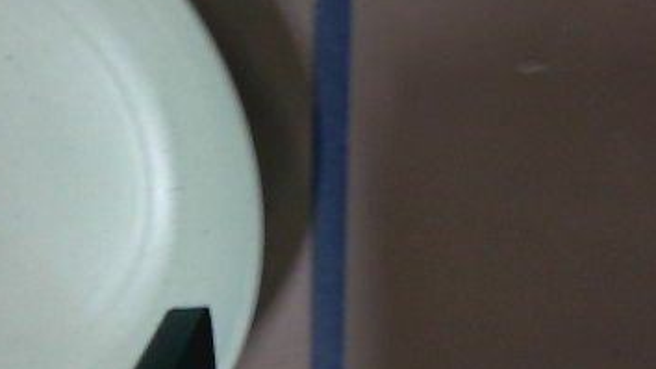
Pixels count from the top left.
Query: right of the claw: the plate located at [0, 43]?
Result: No.
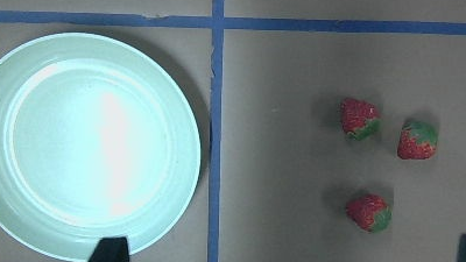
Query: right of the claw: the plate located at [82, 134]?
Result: No.
